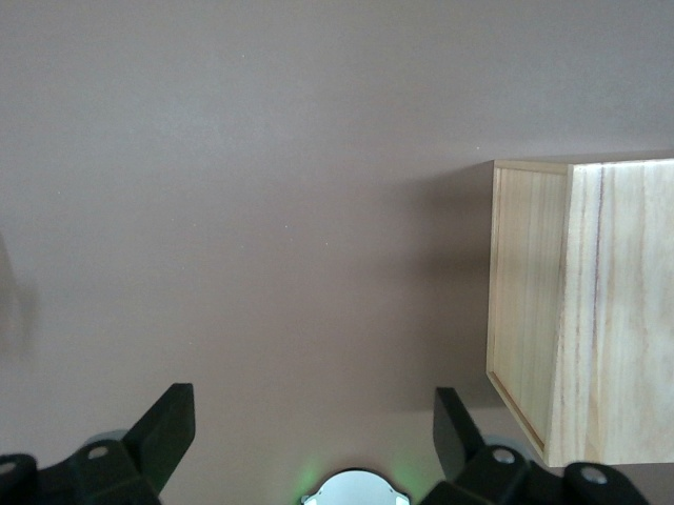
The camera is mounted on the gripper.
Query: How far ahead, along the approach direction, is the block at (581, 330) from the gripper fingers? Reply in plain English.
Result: The block at (581, 330) lies ahead of the gripper tips, along the gripper axis, by 25.9 cm.
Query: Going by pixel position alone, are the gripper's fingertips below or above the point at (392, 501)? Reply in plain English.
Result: The gripper's fingertips appear above the point at (392, 501) in the image.
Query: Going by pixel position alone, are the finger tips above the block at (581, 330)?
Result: No.
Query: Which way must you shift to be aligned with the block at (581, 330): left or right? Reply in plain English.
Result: Measured against the claw, the block at (581, 330) lies right.
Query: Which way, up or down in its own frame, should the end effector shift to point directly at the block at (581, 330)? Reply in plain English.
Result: In the gripper's own frame, the vertical direction toward the block at (581, 330) is down.
